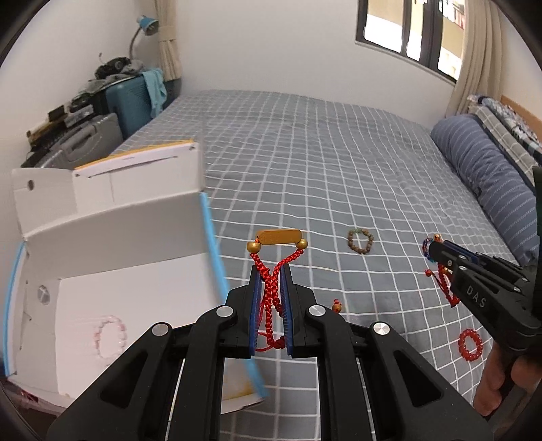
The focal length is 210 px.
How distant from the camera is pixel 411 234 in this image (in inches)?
14.97

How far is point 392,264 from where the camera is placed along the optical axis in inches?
12.66

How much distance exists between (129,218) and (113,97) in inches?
31.86

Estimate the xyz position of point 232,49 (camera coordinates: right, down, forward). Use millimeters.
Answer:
(-201, -935, 826)

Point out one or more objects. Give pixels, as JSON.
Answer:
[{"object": "pale pink bead bracelet", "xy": [110, 336]}, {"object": "red cord bracelet", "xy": [271, 292]}]

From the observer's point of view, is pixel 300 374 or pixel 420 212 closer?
pixel 300 374

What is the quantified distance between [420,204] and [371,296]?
1.232 ft

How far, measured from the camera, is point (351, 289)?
0.289m

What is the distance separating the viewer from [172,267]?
0.966ft

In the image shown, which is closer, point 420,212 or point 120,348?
point 120,348

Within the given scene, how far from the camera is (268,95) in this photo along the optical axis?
94.0 centimetres

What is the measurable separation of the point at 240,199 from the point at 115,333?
341 millimetres

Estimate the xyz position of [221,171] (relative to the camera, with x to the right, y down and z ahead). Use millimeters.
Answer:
(-121, -129, 509)

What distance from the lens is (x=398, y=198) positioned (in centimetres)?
48.6

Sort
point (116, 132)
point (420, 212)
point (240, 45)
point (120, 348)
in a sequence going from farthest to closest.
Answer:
point (240, 45)
point (116, 132)
point (420, 212)
point (120, 348)

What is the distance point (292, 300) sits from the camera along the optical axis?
8.4 cm

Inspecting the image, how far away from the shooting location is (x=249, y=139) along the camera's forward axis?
665 mm

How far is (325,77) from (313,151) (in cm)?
63.0
